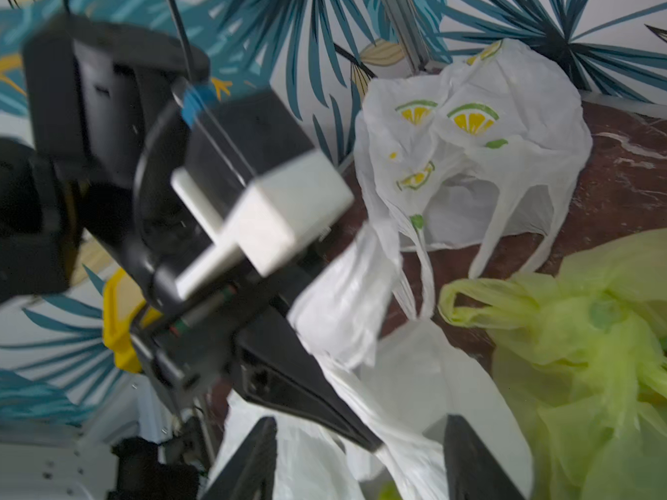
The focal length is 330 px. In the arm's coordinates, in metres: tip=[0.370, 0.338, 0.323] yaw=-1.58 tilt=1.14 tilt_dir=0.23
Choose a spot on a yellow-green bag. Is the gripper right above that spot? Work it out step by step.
Yellow-green bag: pixel (610, 350)
Where the gripper would land: (428, 454)
Offset right in the image ~ 0.092 m
Offset up in the image ~ 0.057 m
Image right, in the arm's axes = (cos(yaw), sin(yaw)) = (cos(-1.58), sin(-1.58)) = (-0.009, -1.000)
Image up, in the arm's axes = (-sin(yaw), cos(yaw)) = (1.000, -0.009)
Move = offset right * image right + offset up * image up = 0.092 * (-0.009, -1.000) + 0.057 * (1.000, -0.009) = (0.056, -0.093) m
New position = tip + move = (0.370, 0.338) + (0.056, -0.093) = (0.426, 0.245) m
Distance to move = sqrt(0.056**2 + (-0.093)**2) = 0.109 m
Lined up (within 0.02 m)? 0.109 >= 0.02, so no
